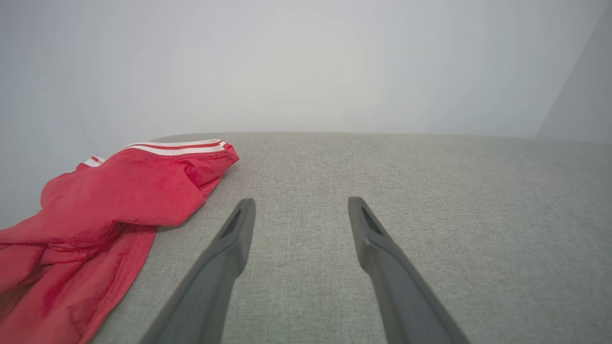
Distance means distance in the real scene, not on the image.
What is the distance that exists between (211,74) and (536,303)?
61.4 centimetres

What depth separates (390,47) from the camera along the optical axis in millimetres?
513

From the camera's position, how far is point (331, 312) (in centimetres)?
17.8

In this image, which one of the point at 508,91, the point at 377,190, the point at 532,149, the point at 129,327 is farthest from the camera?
the point at 508,91

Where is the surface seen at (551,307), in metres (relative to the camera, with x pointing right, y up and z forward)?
(0.196, -0.114, 0.172)

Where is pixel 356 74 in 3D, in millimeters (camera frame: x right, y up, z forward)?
(120, 208, 542)

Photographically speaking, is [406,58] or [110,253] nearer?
[110,253]

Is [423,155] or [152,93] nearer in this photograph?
[423,155]

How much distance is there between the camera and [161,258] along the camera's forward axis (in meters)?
0.220

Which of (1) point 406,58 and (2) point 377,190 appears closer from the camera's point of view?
(2) point 377,190

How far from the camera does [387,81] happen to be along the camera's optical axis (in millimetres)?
554

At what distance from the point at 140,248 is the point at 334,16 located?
511 mm

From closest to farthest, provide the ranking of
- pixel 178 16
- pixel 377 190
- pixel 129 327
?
pixel 129 327 < pixel 377 190 < pixel 178 16

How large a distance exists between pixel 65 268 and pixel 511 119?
0.911 m

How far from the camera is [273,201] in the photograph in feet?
0.896

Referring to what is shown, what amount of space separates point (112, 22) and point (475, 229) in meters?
0.702

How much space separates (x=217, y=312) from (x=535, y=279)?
0.855 ft

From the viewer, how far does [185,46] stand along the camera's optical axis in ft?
1.611

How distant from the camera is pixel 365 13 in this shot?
476mm

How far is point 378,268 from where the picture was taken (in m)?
0.071

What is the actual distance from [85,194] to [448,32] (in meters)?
0.670

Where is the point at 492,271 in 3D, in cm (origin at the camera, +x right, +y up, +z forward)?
(16.2, -9.3, 19.6)

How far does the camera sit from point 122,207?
0.207 metres
